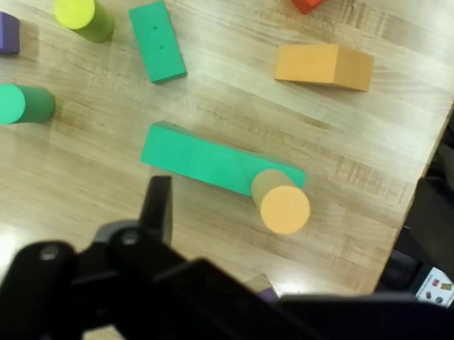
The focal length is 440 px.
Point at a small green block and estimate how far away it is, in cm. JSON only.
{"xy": [219, 164], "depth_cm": 40.4}
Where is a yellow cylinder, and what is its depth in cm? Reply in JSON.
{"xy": [82, 16], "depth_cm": 39.8}
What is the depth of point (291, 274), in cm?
49.0
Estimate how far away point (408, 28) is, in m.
0.467
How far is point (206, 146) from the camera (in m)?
0.404
